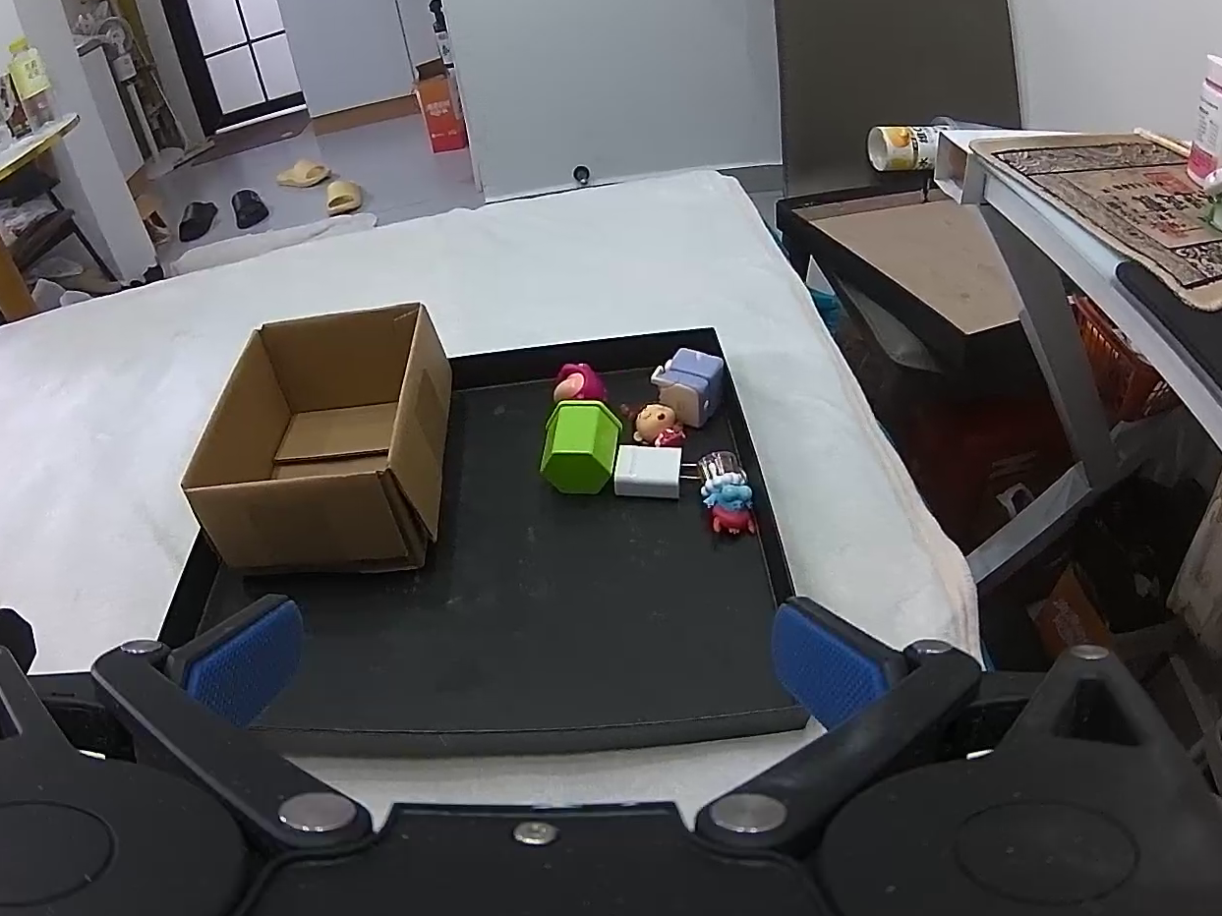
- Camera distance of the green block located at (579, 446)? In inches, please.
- Around 19.0 inches.
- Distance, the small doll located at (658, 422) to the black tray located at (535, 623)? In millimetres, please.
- Around 171 millimetres.
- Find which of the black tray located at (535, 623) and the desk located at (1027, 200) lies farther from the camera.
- The black tray.
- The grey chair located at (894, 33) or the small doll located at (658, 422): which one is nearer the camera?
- The small doll.
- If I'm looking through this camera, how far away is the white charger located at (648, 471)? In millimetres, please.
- Around 491 millimetres.
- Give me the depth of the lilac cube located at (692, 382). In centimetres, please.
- Around 52.2 centimetres.
